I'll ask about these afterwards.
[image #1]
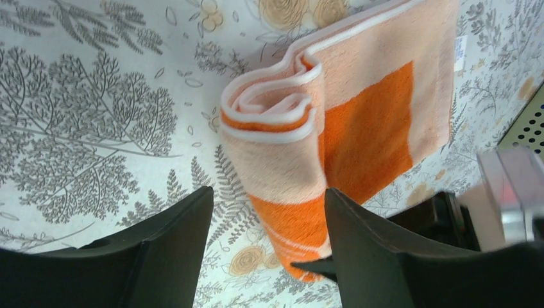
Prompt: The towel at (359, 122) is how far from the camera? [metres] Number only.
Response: 0.240

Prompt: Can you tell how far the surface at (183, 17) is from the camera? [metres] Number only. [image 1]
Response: 0.153

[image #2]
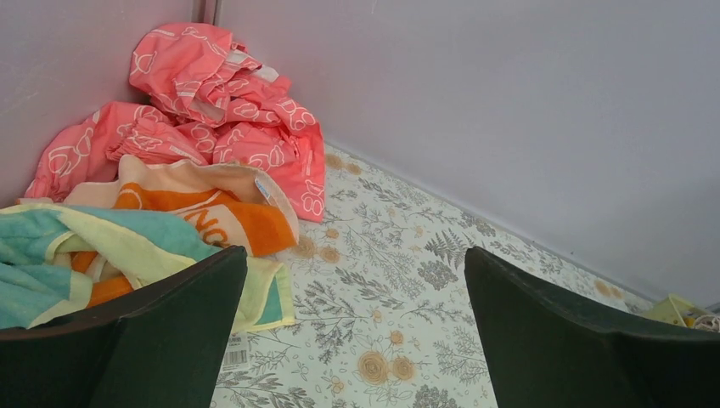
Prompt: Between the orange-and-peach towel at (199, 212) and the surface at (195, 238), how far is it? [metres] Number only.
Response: 0.032

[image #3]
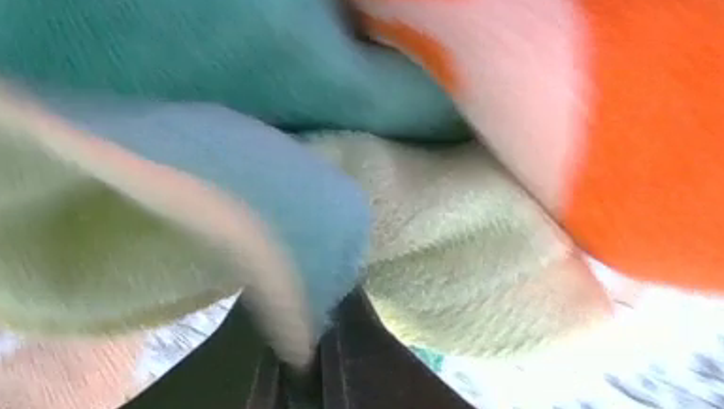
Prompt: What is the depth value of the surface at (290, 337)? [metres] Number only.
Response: 0.110

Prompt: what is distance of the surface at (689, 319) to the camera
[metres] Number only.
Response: 0.260

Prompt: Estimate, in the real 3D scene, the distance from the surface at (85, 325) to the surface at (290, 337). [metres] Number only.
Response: 0.043

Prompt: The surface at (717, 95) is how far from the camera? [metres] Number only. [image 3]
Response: 0.146

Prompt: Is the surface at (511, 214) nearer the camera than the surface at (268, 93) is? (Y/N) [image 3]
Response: N

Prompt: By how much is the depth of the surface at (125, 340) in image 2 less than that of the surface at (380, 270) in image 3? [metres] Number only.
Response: 0.081

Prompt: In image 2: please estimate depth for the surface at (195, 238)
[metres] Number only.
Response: 0.387

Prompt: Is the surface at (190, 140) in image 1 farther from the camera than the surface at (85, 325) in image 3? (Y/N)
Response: Y

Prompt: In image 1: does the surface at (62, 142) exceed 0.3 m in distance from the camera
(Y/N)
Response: N

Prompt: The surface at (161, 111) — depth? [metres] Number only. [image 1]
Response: 0.171

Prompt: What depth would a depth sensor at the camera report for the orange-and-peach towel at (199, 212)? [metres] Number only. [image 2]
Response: 0.403

